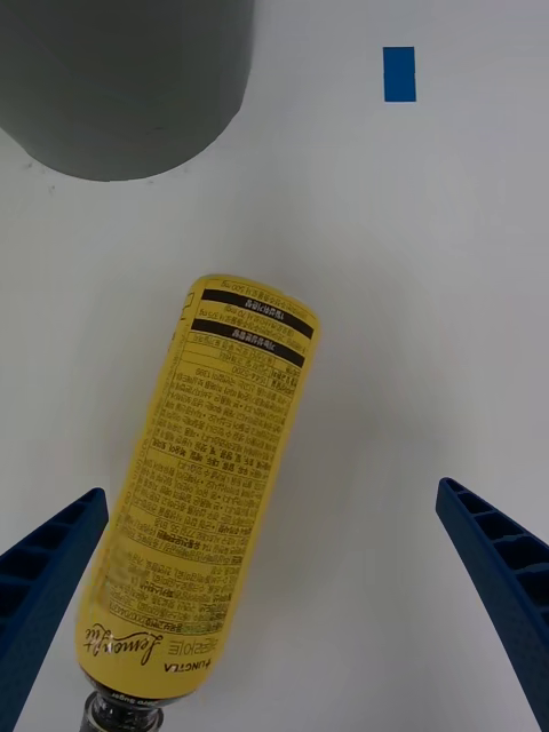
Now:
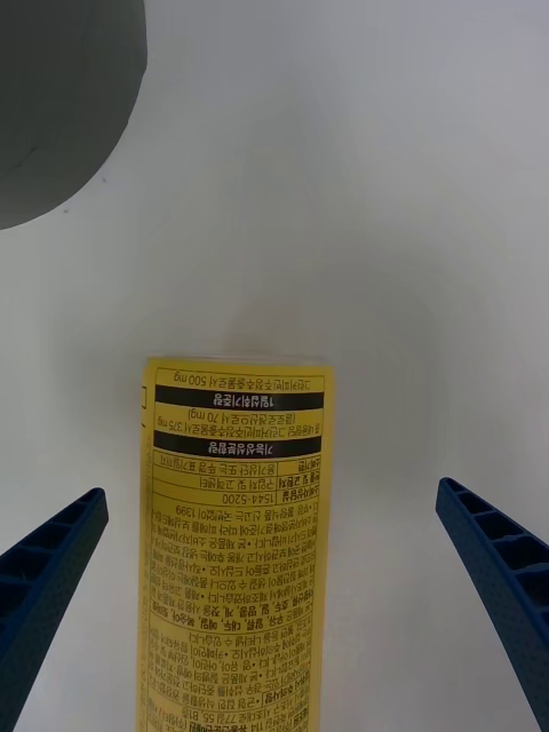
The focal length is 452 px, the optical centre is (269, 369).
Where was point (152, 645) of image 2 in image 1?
[144, 473]
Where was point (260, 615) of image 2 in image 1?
[233, 461]
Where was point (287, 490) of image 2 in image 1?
[275, 380]
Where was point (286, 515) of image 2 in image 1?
[270, 397]
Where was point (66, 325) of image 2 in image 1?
[123, 260]
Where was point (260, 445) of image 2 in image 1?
[267, 341]
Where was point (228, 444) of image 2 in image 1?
[247, 333]
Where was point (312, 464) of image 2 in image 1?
[294, 373]
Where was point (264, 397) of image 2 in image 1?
[279, 311]
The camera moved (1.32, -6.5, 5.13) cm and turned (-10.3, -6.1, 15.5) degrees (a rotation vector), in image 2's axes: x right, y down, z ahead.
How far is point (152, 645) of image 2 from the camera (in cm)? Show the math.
Match in image 1: (144, 473)
Lens distortion: small
Corrected for the turn = (144, 473) rotated by (10.3, 6.1, -15.5) degrees = (217, 411)
Shift in y = 411 − 645 = -234 px
Pixels from centre = 411 − 369 = 42 px
Depth = (focal length × move down − pixels from centre × move ahead) / shift = (452 × (-6.5) − 42 × 5.13) / (-234) = (-2938 − 215.46) / (-234) = -3153.46 / (-234) = 13.5 cm
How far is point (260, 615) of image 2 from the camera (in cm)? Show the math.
Match in image 1: (233, 461)
Lens distortion: small
Corrected for the turn = (233, 461) rotated by (10.3, 6.1, -15.5) degrees = (296, 379)
Shift in y = 379 − 615 = -236 px
Pixels from centre = 379 − 369 = 10 px
Depth = (focal length × move down − pixels from centre × move ahead) / shift = (452 × (-6.5) − 10 × 5.13) / (-236) = (-2938 − 51.3) / (-236) = -2989.3 / (-236) = 12.7 cm
